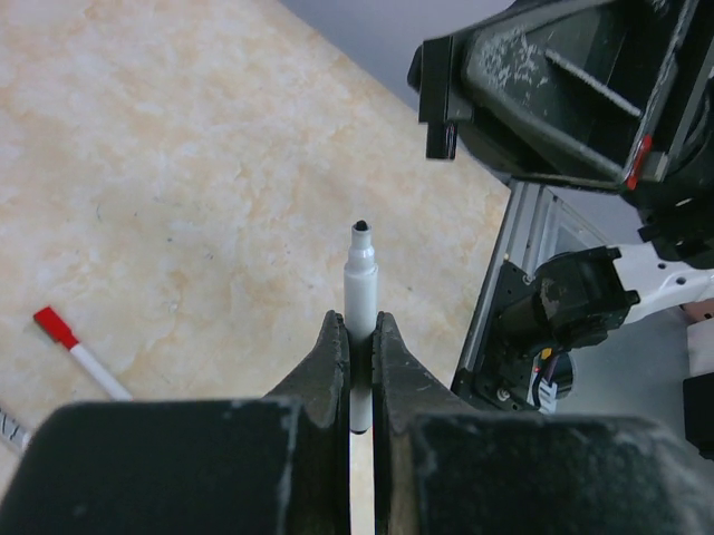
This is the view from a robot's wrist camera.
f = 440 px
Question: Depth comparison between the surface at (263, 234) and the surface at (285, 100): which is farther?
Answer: the surface at (285, 100)

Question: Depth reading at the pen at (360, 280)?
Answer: 4.3 in

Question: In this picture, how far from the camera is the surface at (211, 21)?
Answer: 20.6 in

